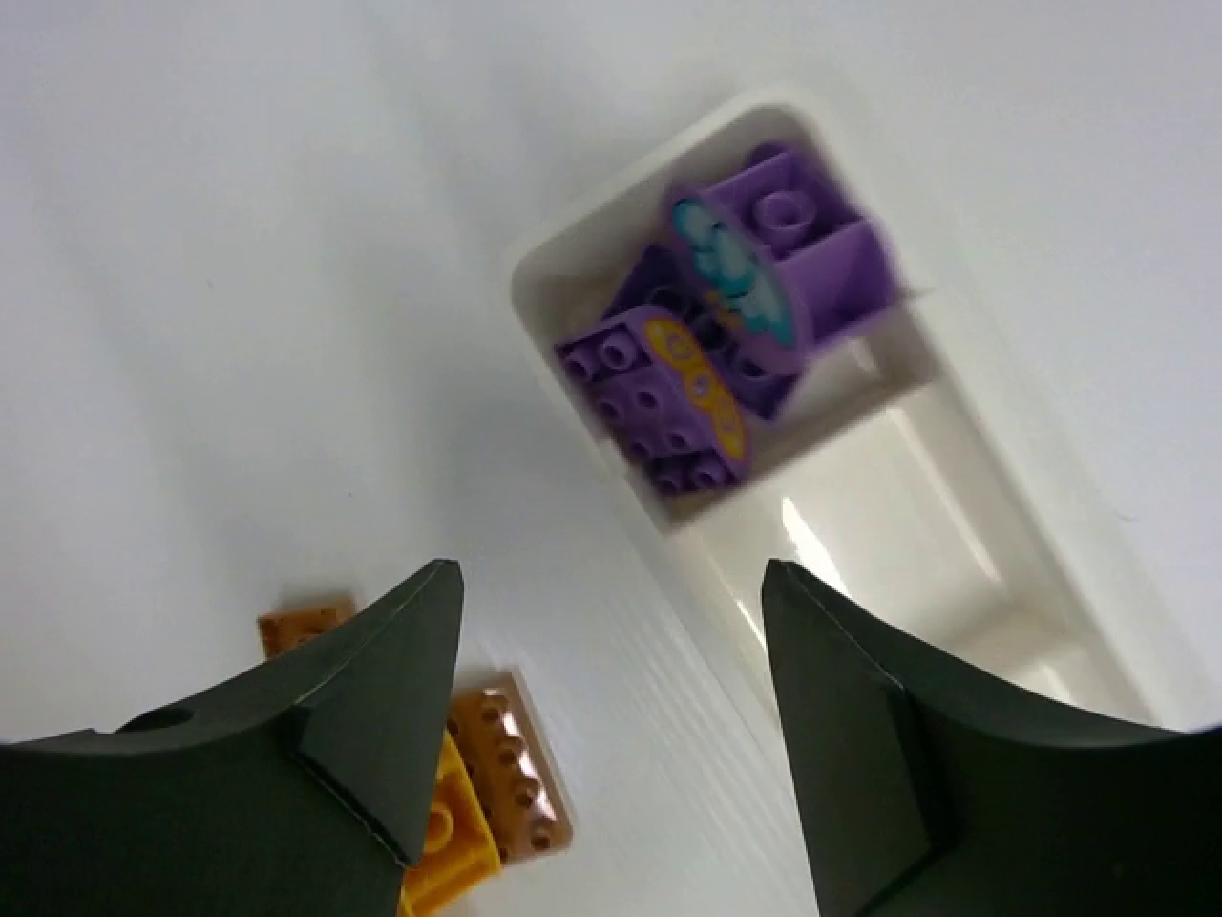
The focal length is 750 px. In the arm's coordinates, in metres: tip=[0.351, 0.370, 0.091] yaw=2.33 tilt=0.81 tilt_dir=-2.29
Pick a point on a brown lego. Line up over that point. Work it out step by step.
Brown lego: pixel (489, 726)
Going straight down, the gripper lands at: (632, 539)
Offset right in the picture ≈ -0.054 m
Offset up in the picture ≈ -0.074 m
Picture right, in the arm's axes = (cos(yaw), sin(yaw)) = (cos(2.33), sin(2.33)) = (-0.688, 0.725)
Picture up, in the arm's axes = (-sin(yaw), cos(yaw)) = (-0.725, -0.688)
Move = offset right · picture right + offset up · picture up = -0.054 · (-0.688, 0.725) + (-0.074) · (-0.725, -0.688) = (0.091, 0.012) m
Target = tip + move = (0.351, 0.370) + (0.091, 0.012) = (0.442, 0.382) m
Length of the move = √(0.091² + 0.012²) = 0.092 m
Lined up before the move (within 0.02 m)? 0.092 ≥ 0.02, so no
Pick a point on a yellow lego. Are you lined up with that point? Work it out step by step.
Yellow lego: pixel (461, 858)
Going straight down, the gripper lands at: (632, 539)
Offset right in the picture ≈ -0.058 m
Offset up in the picture ≈ -0.108 m
Picture right, in the arm's axes = (cos(yaw), sin(yaw)) = (cos(2.33), sin(2.33)) = (-0.688, 0.725)
Picture up, in the arm's axes = (-sin(yaw), cos(yaw)) = (-0.725, -0.688)
Move = offset right · picture right + offset up · picture up = -0.058 · (-0.688, 0.725) + (-0.108) · (-0.725, -0.688) = (0.118, 0.032) m
Target = tip + move = (0.351, 0.370) + (0.118, 0.032) = (0.469, 0.402) m
Length of the move = √(0.118² + 0.032²) = 0.122 m
Lined up (within 0.02 m)? 0.122 ≥ 0.02, so no
